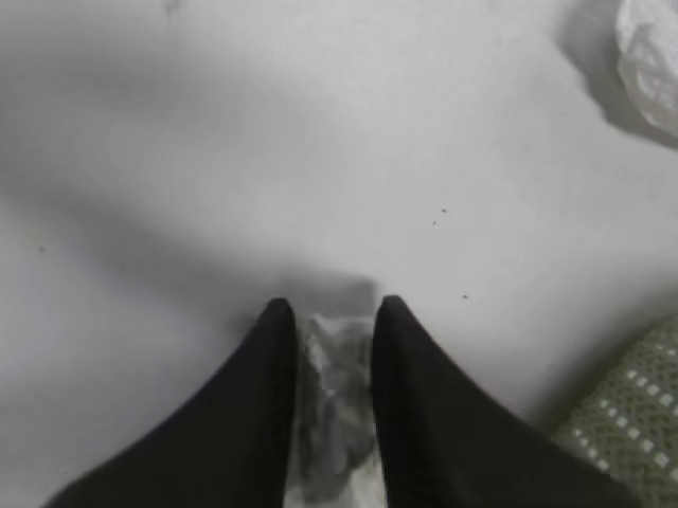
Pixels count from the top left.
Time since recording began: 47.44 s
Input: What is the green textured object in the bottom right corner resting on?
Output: A pale, plain surface
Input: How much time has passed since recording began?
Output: 47.44 s
Input: Which is nearer to us in this shot, the point at (304, 17) or the point at (234, 423)? Format: JSON
Output: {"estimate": "point at (234, 423)"}
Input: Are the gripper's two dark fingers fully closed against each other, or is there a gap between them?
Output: The gripper is partly open, with a gap between its fingertips.
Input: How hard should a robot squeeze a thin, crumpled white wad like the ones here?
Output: Gently, with a light grip
Input: How distant is the paper wad at (331, 423) from the point at (263, 427) in meters? A rough figure will do. Format: JSON
Output: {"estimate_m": 0.04}
